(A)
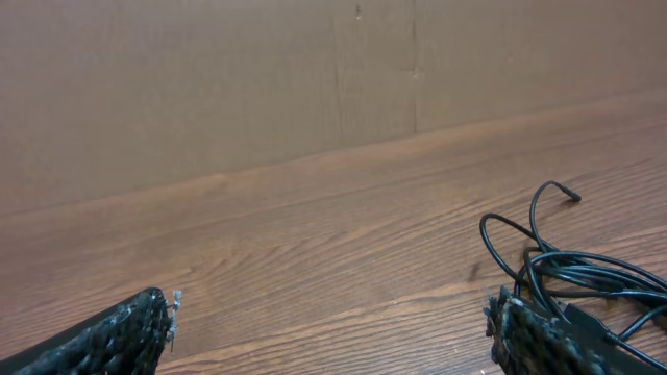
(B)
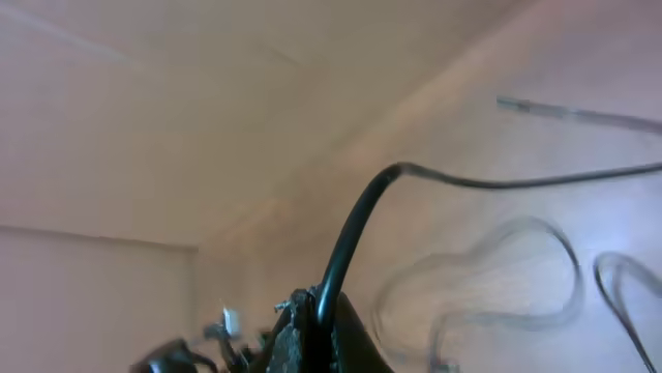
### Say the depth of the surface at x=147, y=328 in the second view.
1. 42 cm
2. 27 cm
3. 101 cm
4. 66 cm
3.

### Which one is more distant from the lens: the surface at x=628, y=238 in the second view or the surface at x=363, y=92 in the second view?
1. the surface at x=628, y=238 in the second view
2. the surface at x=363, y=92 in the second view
2.

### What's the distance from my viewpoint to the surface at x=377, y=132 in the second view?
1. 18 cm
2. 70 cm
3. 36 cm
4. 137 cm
2.

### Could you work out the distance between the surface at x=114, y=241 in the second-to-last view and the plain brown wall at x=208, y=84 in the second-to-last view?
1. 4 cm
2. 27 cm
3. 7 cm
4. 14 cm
2.

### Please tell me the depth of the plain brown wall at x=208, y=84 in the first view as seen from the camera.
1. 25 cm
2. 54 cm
2.

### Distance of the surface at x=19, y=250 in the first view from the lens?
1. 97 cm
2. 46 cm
2.

